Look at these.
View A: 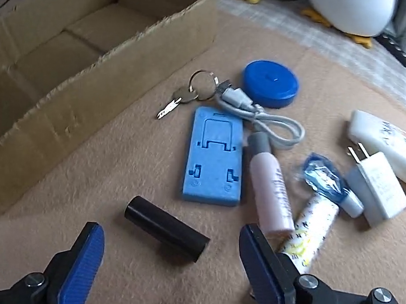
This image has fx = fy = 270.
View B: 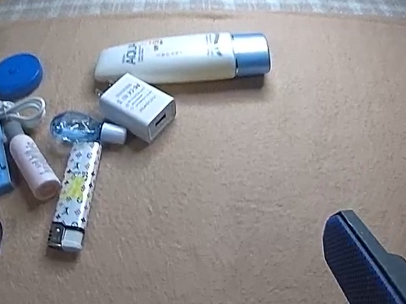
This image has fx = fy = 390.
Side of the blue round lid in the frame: left.
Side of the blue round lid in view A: right.
